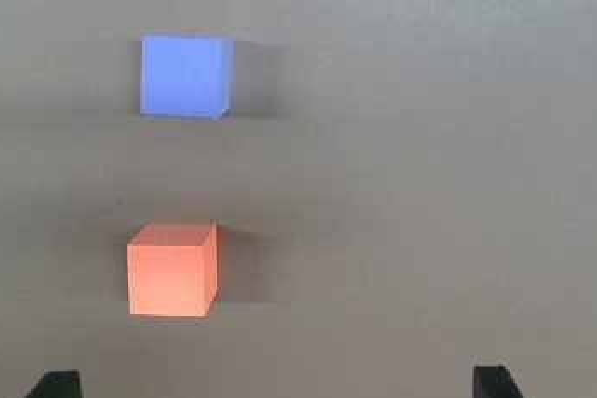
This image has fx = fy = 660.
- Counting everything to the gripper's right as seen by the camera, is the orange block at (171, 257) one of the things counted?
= no
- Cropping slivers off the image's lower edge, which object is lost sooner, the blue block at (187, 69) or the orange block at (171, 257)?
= the orange block
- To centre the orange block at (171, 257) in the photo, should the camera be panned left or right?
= left
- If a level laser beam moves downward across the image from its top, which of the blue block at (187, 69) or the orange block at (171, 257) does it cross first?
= the blue block
